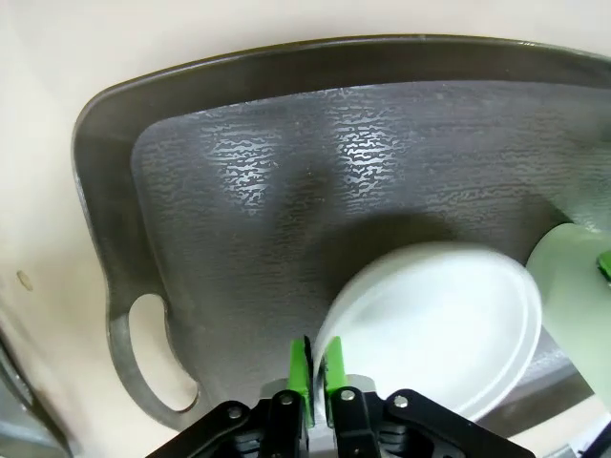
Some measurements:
Can you tell how far the bowl near (x=439, y=324) is from the camera? Round it.
around 16 centimetres

Say the depth of the tray near (x=239, y=200). Round it.
around 16 centimetres

What's the length of the vector from the tray near (x=239, y=200) to the spot at pixel (x=145, y=170)? Round it.
around 5 centimetres

What's the depth to the spot at pixel (x=260, y=190)? Round it.
around 16 centimetres

